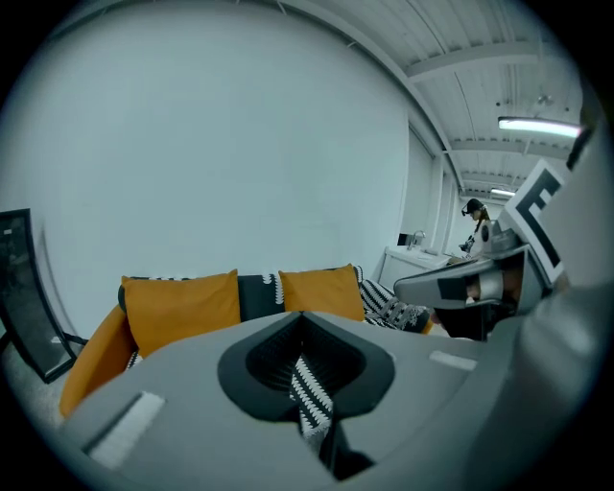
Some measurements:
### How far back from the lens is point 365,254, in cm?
Point 365,254 sits about 119.8 cm away.

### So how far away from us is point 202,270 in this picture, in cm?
Point 202,270 sits about 65.7 cm away.

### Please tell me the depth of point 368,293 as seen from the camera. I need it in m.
It's about 1.054 m away.

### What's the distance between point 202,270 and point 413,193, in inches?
It comes to 94.3 in.

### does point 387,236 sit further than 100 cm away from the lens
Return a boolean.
true

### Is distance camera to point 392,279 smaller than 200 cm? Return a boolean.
true

